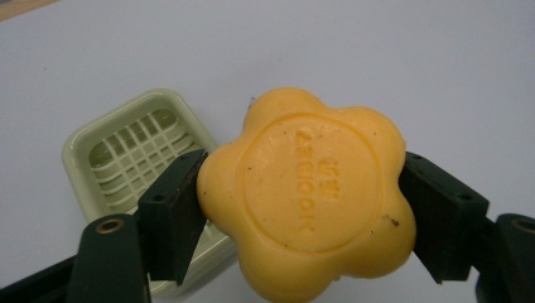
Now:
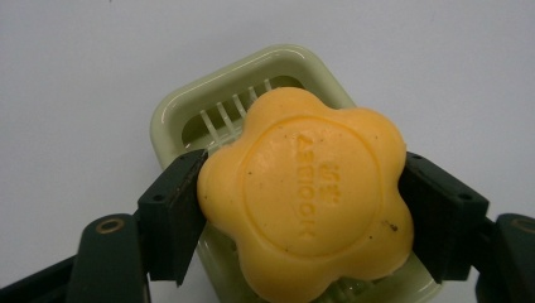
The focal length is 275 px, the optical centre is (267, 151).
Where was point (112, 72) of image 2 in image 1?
[46, 121]
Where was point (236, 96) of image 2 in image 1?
[128, 127]
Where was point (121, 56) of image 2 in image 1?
[53, 108]
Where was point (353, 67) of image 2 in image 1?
[223, 98]
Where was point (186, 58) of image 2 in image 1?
[102, 105]
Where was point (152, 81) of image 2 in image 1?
[76, 124]
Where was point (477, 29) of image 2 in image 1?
[310, 62]
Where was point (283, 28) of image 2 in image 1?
[174, 76]
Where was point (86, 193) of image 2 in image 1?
[22, 211]
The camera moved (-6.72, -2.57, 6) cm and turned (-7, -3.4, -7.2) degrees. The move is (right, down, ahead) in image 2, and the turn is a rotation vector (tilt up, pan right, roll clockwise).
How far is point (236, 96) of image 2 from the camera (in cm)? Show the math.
Match in image 1: (128, 127)
Lens distortion: small
Corrected for the turn = (128, 127) rotated by (7, 3.4, 7.2) degrees = (151, 78)
Parallax in x = 151 - 236 = -85 px
Pixels from centre = 151 - 267 = -116 px
Depth = (focal length * move right - pixels from centre * move ahead) / parallax = (275 * (-6.72) - (-116) * 6) / (-85) = (-1848 - (-696)) / (-85) = -1152 / (-85) = 13.6 cm
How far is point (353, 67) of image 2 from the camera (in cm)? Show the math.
Match in image 1: (223, 98)
Lens distortion: small
Corrected for the turn = (223, 98) rotated by (7, 3.4, 7.2) degrees = (248, 58)
Parallax in x = 248 - 353 = -105 px
Pixels from centre = 248 - 267 = -19 px
Depth = (focal length * move right - pixels from centre * move ahead) / parallax = (275 * (-6.72) - (-19) * 6) / (-105) = (-1848 - (-114)) / (-105) = -1734 / (-105) = 16.5 cm
